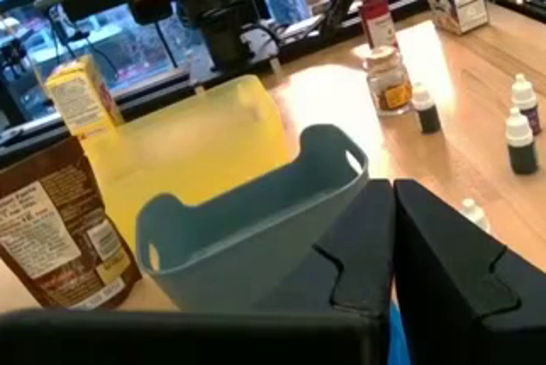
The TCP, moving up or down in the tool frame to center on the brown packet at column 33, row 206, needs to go 5 in down.
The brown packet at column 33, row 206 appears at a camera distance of 14 in.
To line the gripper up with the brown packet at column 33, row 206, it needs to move 8 in left.
